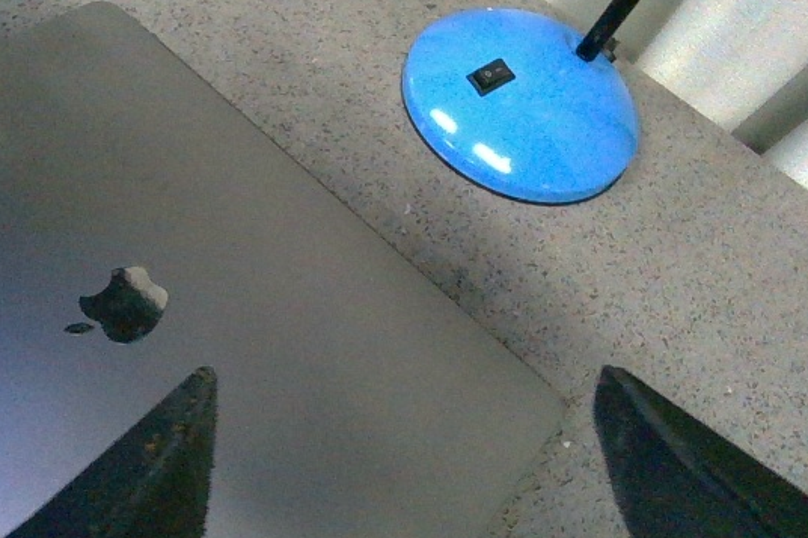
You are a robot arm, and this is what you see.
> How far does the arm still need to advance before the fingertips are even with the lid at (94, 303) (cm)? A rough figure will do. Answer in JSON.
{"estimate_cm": 11}
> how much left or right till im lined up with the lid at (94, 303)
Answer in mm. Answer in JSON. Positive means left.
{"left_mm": 107}
